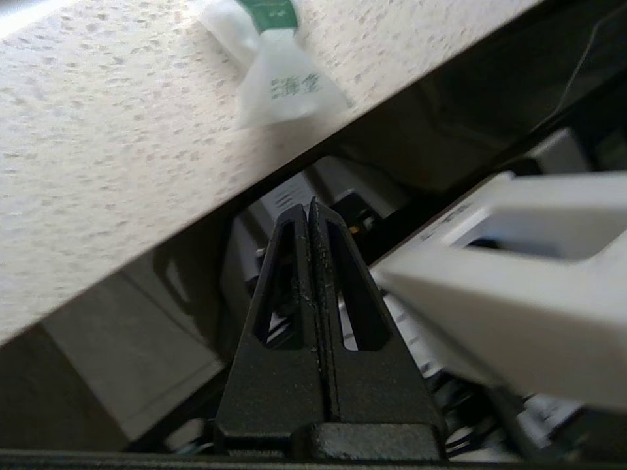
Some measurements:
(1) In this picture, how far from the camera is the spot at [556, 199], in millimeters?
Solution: 345 millimeters
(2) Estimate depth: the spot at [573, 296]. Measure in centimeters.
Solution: 24.5 centimeters
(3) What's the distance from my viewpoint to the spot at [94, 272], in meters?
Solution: 0.217 meters
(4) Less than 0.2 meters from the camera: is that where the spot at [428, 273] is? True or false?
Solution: false
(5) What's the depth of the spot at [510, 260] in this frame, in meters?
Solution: 0.306 meters
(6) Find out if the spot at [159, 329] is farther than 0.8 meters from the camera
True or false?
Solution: true
